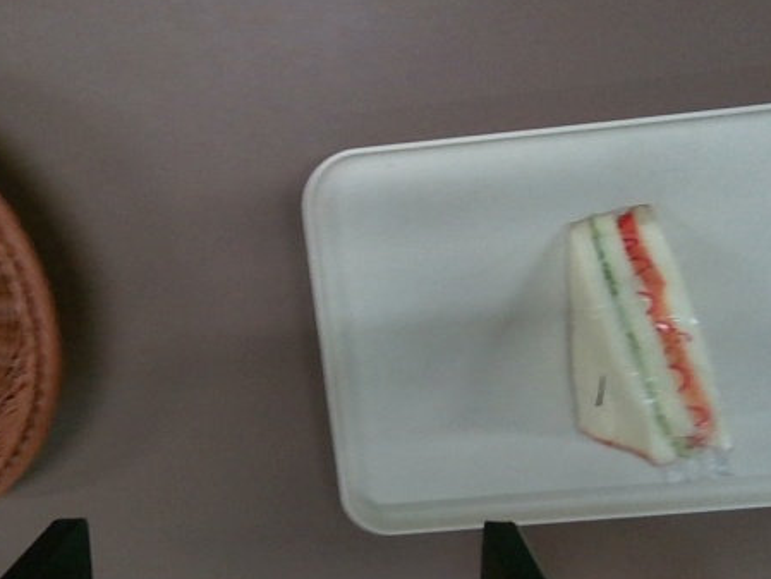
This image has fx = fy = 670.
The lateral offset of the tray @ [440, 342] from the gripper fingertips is 77 mm right.
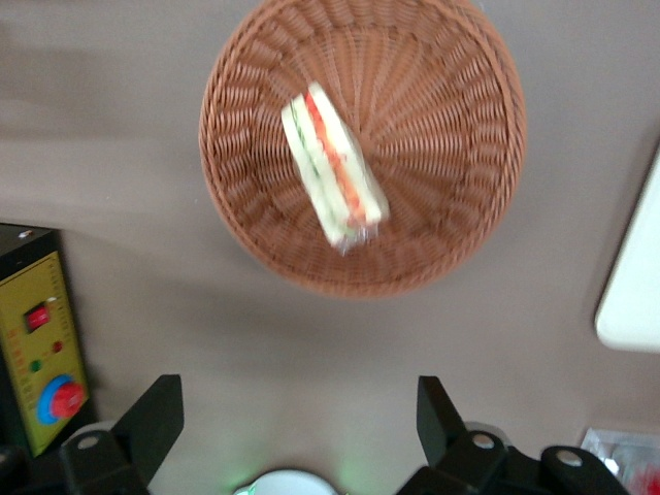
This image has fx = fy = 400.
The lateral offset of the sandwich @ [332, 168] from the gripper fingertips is 13 mm right.
